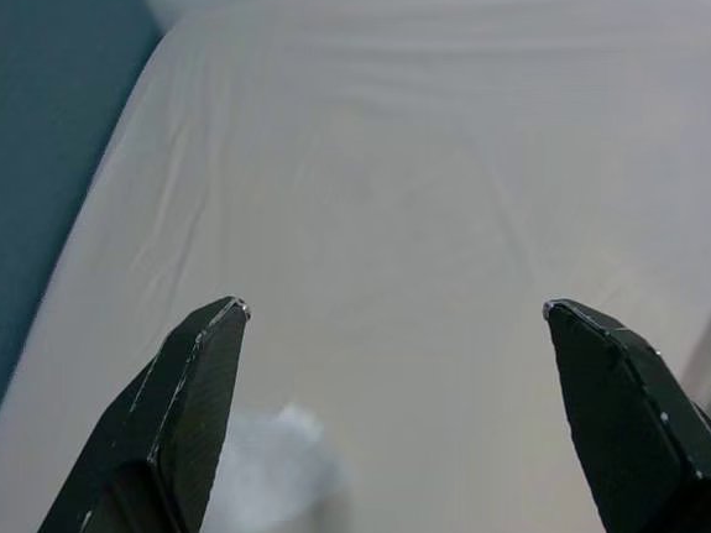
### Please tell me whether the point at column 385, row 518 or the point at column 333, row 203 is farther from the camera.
The point at column 333, row 203 is the farther one.

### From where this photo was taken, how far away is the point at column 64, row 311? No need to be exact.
About 42cm from the camera.

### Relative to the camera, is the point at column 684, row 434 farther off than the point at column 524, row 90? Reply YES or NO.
NO

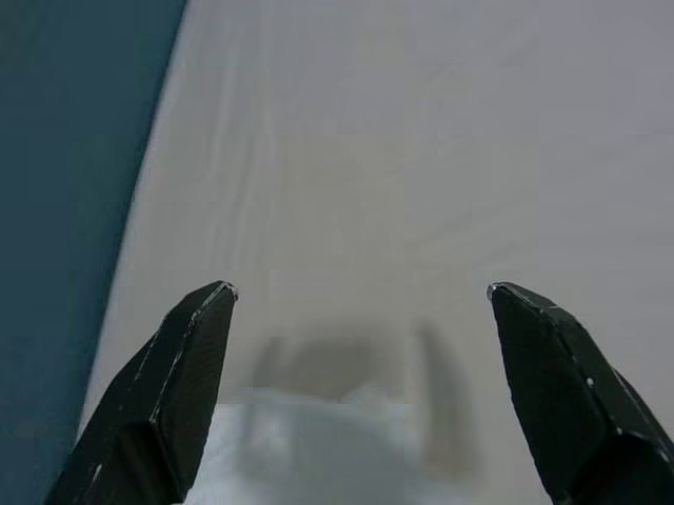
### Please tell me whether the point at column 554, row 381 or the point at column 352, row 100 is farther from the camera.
The point at column 352, row 100 is the farther one.

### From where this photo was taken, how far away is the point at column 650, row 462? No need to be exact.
About 6cm from the camera.

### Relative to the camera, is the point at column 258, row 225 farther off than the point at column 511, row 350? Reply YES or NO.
YES

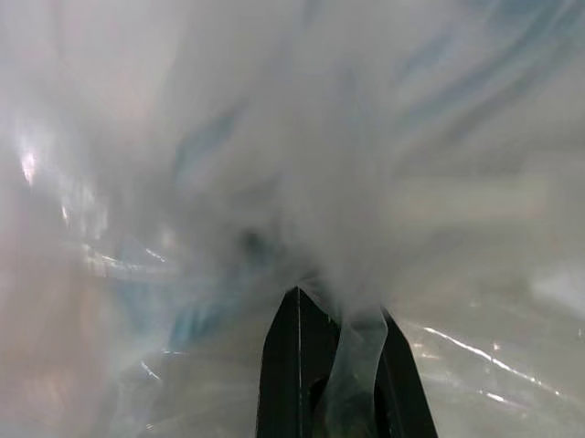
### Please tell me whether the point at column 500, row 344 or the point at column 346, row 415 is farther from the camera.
The point at column 500, row 344 is the farther one.

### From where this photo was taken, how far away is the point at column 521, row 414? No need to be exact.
About 10cm from the camera.

